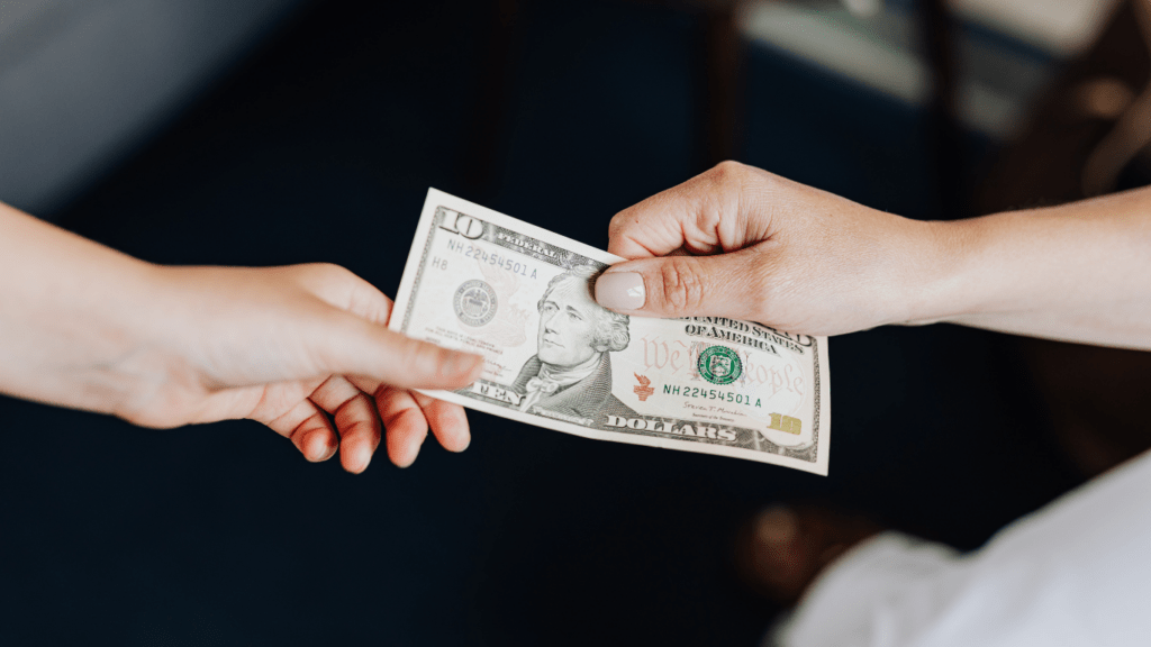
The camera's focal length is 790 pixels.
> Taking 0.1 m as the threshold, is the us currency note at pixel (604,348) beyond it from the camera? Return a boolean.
true
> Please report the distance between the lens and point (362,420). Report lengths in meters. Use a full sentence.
The estimated depth of point (362,420) from the camera is 0.254 m.
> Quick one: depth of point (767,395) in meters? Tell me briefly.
The camera sees point (767,395) at a depth of 0.269 m.
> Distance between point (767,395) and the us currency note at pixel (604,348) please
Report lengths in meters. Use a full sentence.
The actual distance between point (767,395) and the us currency note at pixel (604,348) is close to 0.058 m.
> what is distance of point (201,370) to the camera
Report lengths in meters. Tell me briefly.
Point (201,370) is at a depth of 0.214 m.
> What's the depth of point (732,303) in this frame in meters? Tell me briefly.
The camera sees point (732,303) at a depth of 0.244 m.
